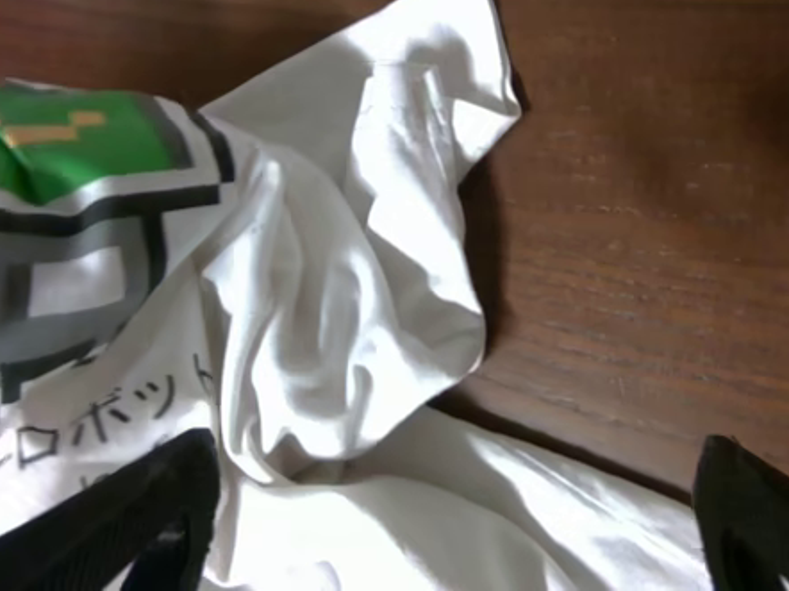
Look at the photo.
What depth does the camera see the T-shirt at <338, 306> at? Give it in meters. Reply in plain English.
By my estimate, the T-shirt at <338, 306> is 0.198 metres from the camera.
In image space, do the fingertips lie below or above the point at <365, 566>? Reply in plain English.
The fingertips appear above the point at <365, 566> in the photo.
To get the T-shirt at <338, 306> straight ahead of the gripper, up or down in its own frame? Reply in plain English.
For pointing at the T-shirt at <338, 306>, the required vertical shift in the tool frame is down.
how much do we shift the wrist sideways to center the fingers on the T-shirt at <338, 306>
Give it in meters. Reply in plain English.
Seen from the wrist camera, the T-shirt at <338, 306> is offset from the fingertips by 0.041 metres left.
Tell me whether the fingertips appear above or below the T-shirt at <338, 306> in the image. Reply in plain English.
In the image, the fingertips are below the T-shirt at <338, 306>.
